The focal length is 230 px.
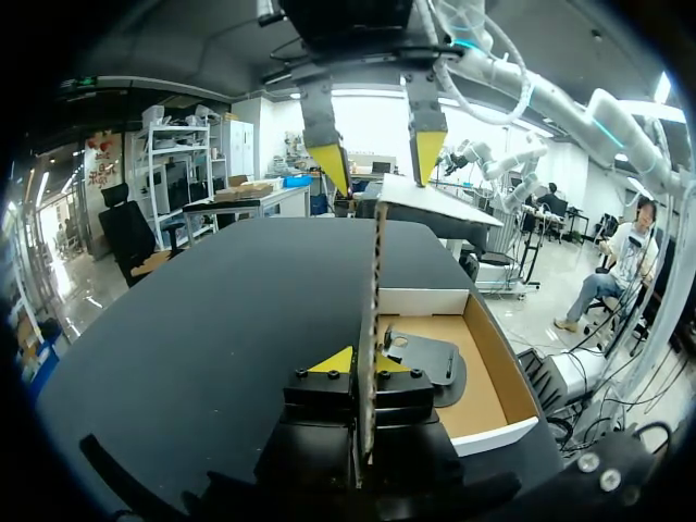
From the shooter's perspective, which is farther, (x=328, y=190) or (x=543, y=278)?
(x=328, y=190)

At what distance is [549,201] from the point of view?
3447 millimetres

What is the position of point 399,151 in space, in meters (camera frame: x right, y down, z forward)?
(0.835, -2.354, 4.136)

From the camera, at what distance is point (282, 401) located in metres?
0.180

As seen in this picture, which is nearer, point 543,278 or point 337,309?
point 337,309

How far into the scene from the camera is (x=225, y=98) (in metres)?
2.748

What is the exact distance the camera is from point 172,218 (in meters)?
2.140

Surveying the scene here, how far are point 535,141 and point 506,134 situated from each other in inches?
27.90

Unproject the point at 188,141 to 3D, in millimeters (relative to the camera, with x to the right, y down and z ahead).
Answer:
(-2339, -1753, 2148)

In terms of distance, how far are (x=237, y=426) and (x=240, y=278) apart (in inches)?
11.33

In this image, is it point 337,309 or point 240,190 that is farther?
point 240,190

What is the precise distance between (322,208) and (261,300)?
13.082 ft

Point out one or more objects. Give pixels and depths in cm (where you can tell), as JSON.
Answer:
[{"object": "thin cardboard", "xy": [377, 274]}, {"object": "stand", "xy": [424, 360], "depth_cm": 21.3}]

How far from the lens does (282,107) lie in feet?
12.483

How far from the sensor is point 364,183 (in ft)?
13.219

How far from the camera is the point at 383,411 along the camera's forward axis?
0.068 metres

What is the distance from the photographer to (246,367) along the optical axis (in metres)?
0.212

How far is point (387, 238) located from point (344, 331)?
0.368 meters
